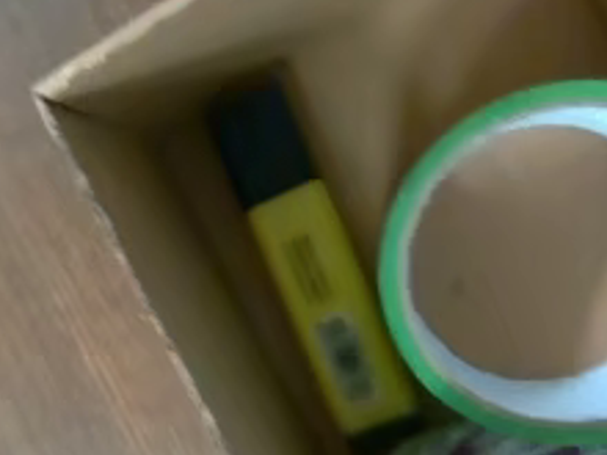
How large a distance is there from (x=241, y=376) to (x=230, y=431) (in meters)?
0.035

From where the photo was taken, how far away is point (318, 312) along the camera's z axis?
27.3 centimetres

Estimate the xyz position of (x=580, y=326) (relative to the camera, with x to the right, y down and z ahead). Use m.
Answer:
(0.080, 0.030, 0.284)

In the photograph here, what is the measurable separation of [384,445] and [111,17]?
0.528ft

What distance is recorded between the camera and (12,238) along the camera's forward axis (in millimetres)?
298

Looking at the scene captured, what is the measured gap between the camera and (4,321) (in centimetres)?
29.9

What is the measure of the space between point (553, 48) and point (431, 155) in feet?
0.225

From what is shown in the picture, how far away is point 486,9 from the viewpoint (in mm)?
283

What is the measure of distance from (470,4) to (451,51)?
0.014 m

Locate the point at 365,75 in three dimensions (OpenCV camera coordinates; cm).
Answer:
(1.7, -4.5, 28.6)

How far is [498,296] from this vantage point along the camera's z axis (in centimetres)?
28.5

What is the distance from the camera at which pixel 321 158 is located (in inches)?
11.26

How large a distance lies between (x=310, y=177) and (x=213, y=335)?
0.224 feet

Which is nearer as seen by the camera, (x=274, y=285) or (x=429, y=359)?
(x=429, y=359)

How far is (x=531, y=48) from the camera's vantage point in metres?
0.282

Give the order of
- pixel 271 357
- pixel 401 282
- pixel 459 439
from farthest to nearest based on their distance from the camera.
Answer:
pixel 271 357 → pixel 459 439 → pixel 401 282

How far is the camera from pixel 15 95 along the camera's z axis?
0.296 metres

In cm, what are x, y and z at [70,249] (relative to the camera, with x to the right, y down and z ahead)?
(-7.9, 0.7, 29.6)

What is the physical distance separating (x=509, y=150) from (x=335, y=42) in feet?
0.199

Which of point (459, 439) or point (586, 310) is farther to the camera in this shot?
point (586, 310)

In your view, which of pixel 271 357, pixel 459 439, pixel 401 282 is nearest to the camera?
pixel 401 282

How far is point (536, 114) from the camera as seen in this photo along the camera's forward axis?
236mm
